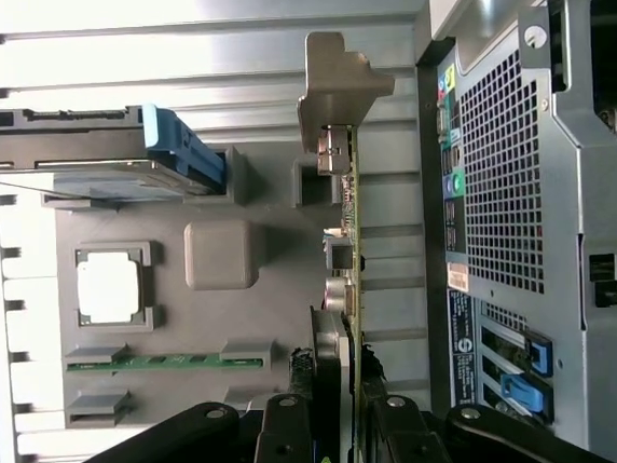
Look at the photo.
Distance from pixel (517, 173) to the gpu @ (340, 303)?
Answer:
Approximately 113 mm.
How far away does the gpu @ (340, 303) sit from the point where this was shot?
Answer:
Approximately 155 mm.
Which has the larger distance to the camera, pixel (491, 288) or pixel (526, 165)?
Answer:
Pixel (491, 288).
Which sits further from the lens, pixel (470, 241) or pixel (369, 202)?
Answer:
Pixel (369, 202).
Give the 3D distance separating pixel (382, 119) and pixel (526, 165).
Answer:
Approximately 149 mm.
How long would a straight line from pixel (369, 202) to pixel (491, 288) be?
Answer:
Approximately 118 mm.
